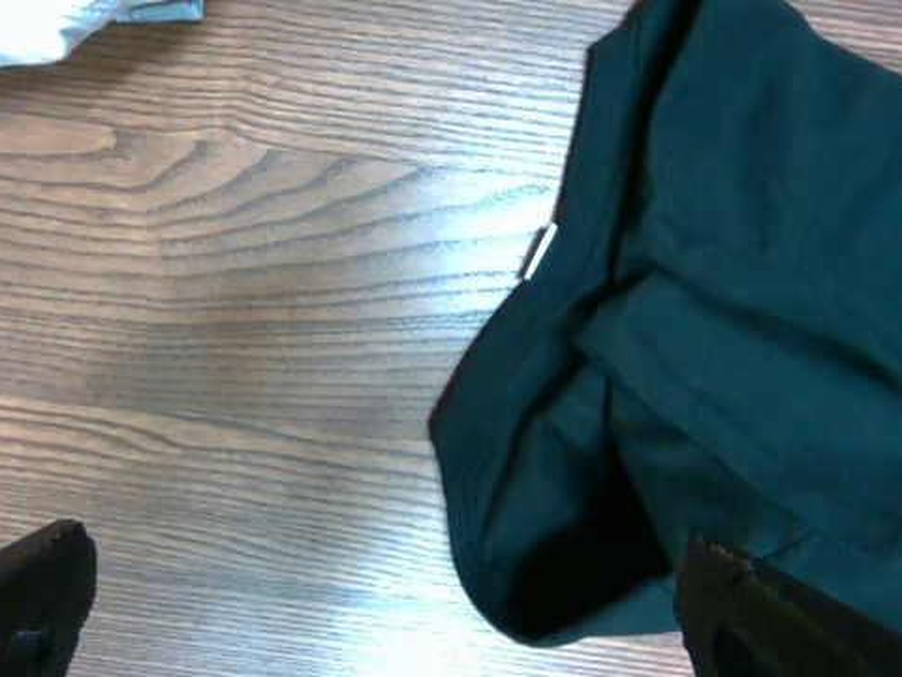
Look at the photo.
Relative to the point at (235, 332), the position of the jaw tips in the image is lower.
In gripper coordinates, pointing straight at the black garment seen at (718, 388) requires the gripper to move down.
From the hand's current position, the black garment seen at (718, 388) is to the right.
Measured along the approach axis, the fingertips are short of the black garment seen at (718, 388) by 16 cm.
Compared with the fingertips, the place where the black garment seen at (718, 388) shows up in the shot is higher.
